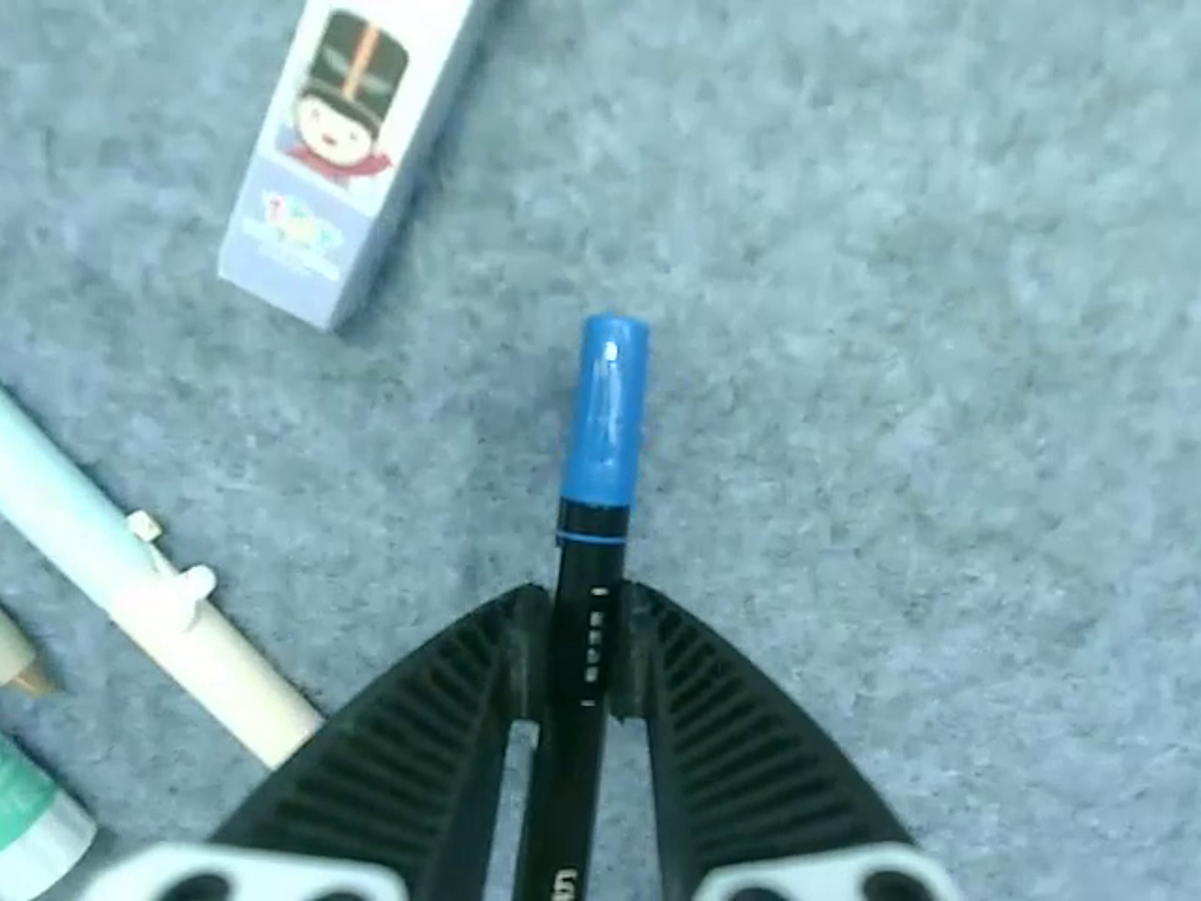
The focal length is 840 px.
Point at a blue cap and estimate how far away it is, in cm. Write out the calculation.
Location: (610, 389)
Opposite edges: (597, 506), (618, 315)
Apparent size = √((618 - 597)² + (506 - 315)²) = 192 px
Physical size ≈ 2.7 cm
Distance = focal length × physical size / apparent size = 840 × 2.7 / 192 = 11.8 cm
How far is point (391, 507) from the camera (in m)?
0.138
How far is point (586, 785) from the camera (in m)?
0.126
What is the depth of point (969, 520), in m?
0.136
